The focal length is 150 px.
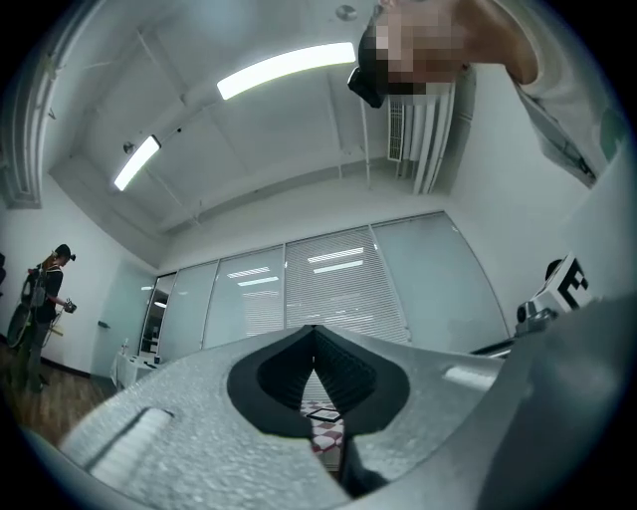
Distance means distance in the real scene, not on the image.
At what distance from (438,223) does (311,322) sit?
1.999 m

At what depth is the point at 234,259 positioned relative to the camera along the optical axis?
82.53 inches

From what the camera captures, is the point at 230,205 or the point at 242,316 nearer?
the point at 242,316

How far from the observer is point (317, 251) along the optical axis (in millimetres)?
1847

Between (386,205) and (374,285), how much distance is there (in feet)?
3.955

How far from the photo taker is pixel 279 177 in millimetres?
2237

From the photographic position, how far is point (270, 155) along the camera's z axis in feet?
6.655

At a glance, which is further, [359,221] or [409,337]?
[359,221]

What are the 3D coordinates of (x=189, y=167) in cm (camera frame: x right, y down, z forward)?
(-214.1, -144.3, 185.6)

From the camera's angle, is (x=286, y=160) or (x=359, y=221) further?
(x=286, y=160)

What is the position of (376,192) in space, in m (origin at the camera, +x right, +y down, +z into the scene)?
(0.926, -0.959, 2.170)

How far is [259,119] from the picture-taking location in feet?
5.056

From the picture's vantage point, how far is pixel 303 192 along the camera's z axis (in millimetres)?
2580

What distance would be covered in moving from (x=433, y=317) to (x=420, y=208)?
1449 millimetres

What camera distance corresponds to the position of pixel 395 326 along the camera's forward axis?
120.0cm

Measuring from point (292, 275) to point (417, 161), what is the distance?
2399mm

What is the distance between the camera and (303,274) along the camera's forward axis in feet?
5.622
